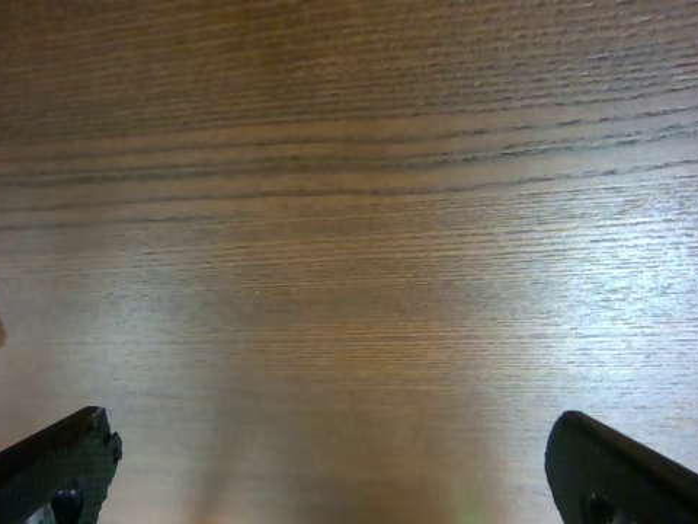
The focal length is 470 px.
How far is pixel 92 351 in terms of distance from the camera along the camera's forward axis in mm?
244

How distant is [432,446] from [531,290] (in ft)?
0.366

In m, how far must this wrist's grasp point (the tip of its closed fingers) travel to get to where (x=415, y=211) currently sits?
0.104

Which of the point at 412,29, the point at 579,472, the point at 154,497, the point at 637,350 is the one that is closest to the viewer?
the point at 579,472

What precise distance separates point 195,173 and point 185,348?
9.8 cm

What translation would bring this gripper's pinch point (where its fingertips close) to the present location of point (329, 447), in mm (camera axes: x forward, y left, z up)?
(172, 7, -70)

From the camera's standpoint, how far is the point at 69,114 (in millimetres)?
170

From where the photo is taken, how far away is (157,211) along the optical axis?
0.190 metres

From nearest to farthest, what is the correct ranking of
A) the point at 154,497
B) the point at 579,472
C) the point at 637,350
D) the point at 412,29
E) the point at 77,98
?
the point at 579,472 → the point at 412,29 → the point at 77,98 → the point at 637,350 → the point at 154,497

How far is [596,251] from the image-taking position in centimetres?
18.1

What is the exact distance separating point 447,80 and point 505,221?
0.187ft

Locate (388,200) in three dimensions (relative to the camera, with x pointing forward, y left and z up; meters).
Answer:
(0.178, -0.015, 0.023)

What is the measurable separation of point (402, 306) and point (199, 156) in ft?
0.337

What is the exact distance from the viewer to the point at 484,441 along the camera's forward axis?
0.249 metres

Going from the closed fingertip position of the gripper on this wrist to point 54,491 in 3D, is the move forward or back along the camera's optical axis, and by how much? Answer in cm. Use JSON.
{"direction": "back", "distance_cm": 2.1}

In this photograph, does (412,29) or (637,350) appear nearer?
(412,29)

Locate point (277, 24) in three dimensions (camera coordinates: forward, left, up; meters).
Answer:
(0.148, 0.023, 0.075)

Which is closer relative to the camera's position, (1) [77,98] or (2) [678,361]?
(1) [77,98]

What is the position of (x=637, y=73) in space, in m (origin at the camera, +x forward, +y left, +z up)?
(0.146, -0.088, 0.058)

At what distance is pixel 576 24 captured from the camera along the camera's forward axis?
140mm

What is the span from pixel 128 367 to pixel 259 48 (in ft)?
0.594

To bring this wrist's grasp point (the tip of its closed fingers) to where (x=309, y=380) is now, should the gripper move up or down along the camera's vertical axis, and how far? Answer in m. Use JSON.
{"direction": "down", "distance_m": 0.025}

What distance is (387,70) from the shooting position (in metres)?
0.152

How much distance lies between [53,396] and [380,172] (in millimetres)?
238

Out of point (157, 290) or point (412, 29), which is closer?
point (412, 29)

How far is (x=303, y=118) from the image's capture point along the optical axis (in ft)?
0.536

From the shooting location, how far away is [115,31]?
6.01 inches
